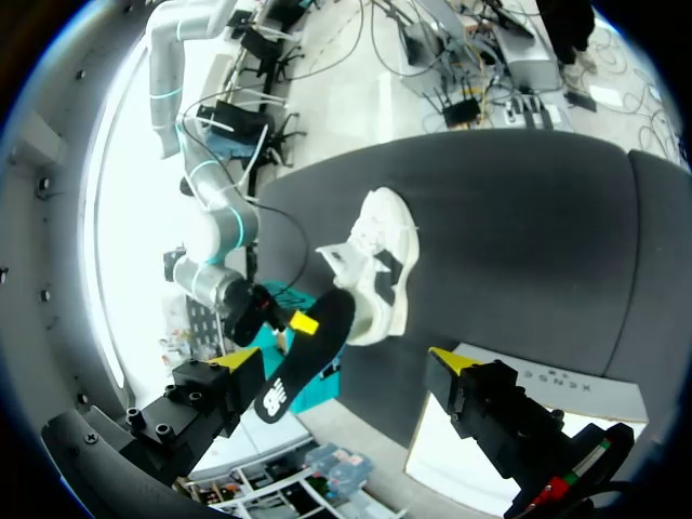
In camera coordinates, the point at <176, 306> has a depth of 2.27 meters.
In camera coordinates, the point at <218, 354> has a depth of 2.79 meters.
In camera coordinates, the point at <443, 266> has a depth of 0.36 meters.
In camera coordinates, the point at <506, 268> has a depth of 0.28 meters.
